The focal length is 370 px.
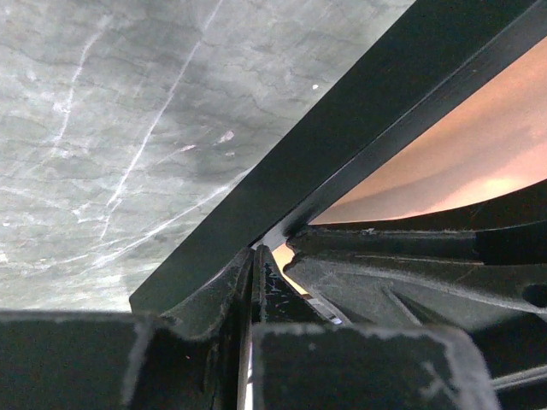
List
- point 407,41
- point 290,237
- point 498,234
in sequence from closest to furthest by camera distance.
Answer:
point 407,41 → point 498,234 → point 290,237

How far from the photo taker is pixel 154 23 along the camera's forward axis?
8.1 centimetres

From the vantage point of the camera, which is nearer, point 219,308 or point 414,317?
point 219,308

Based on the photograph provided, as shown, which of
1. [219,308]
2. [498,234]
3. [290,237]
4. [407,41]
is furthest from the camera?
[290,237]

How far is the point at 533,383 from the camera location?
0.429 feet

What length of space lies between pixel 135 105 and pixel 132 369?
0.082 m

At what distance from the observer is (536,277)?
0.111 metres

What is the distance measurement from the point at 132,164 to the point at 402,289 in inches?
4.09

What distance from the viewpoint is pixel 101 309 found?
0.215 meters

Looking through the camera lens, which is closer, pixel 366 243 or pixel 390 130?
pixel 390 130

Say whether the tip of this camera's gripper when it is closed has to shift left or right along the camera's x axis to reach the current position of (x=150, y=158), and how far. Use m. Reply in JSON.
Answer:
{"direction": "left", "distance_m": 0.031}

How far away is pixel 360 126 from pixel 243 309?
0.208 feet

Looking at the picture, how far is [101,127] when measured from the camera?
10.0 centimetres

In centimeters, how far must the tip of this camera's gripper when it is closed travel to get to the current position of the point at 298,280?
2.2

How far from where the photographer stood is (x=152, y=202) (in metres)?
0.140

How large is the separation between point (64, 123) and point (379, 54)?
8.8 centimetres

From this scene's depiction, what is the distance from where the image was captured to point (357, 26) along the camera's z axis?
10.4cm

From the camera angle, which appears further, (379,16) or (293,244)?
(293,244)

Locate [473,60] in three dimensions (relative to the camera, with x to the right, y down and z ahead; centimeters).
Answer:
(5.0, -3.6, 9.3)

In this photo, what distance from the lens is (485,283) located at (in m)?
0.115

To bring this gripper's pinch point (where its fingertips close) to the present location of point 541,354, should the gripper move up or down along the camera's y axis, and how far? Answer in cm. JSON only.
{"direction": "down", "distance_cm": 3.1}

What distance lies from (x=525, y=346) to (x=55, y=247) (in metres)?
0.175

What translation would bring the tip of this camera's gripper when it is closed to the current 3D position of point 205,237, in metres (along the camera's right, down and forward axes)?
(-0.020, -0.005, 0.005)

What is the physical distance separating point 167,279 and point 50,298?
0.201ft

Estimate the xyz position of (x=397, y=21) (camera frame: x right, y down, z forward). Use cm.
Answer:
(3.5, -5.1, 10.3)

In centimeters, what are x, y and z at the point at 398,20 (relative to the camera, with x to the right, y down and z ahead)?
(3.5, -5.2, 10.3)

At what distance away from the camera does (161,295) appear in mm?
176
